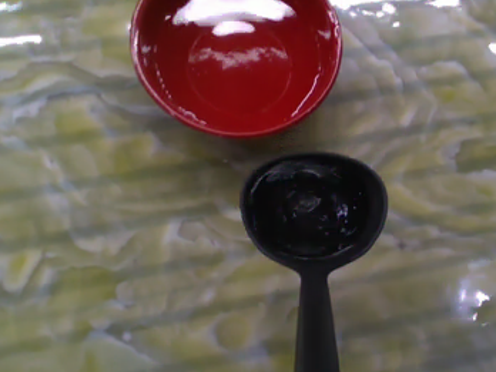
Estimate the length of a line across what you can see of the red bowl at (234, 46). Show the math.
Actual size ≈ 15.7 cm
Opposite edges: (134, 62), (339, 62)
Apparent size = 339 − 134 = 205 px
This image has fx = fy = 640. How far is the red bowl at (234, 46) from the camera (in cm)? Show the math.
Depth = focal length × actual size / apparent size = 640 × 15.7 / 205 = 49.0 cm
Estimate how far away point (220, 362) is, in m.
0.498
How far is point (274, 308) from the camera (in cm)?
51.1
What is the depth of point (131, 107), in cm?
53.3
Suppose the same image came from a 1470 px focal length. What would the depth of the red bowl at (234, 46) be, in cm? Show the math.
Depth = focal length × actual size / apparent size = 1470 × 15.7 / 205 = 112.6 cm
